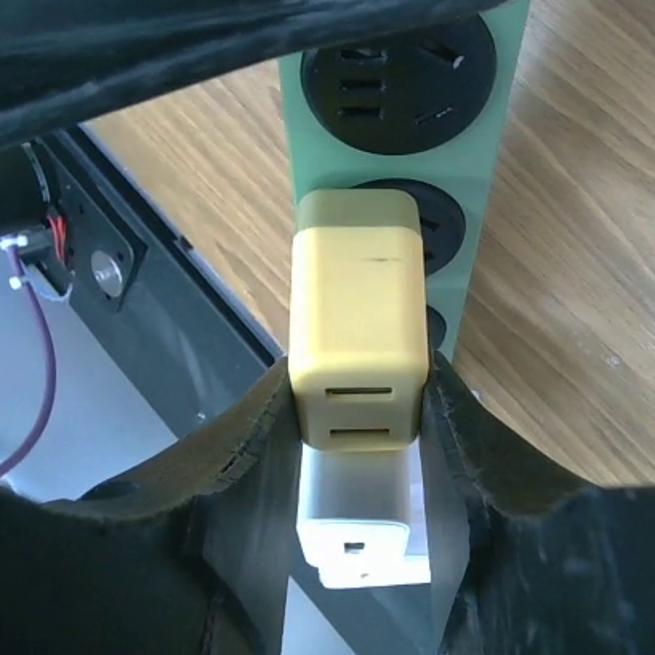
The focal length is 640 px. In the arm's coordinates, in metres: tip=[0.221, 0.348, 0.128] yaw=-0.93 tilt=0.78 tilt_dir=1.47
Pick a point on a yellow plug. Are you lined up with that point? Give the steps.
Yellow plug: pixel (359, 319)
Spot straight below the gripper: (444, 313)
Error right in the image ≈ 0.013 m (measured parallel to the ground, though from here the point appears left of the landing spot)
Error up in the image ≈ 0.023 m
Image right, in the arm's axes = (cos(yaw), sin(yaw)) = (cos(-0.93), sin(-0.93)) = (0.598, -0.802)
Image up, in the arm's axes = (-sin(yaw), cos(yaw)) = (0.802, 0.598)
Move = error right · image right + error up · image up = 0.013 · (0.598, -0.802) + 0.023 · (0.802, 0.598) = (0.026, 0.003) m
Goal = tip + move = (0.221, 0.348) + (0.026, 0.003) = (0.247, 0.351) m
Distance to move = √(0.026² + 0.003²) = 0.026 m
Lined up (within 0.02 m)? 0.026 ≥ 0.02, so no
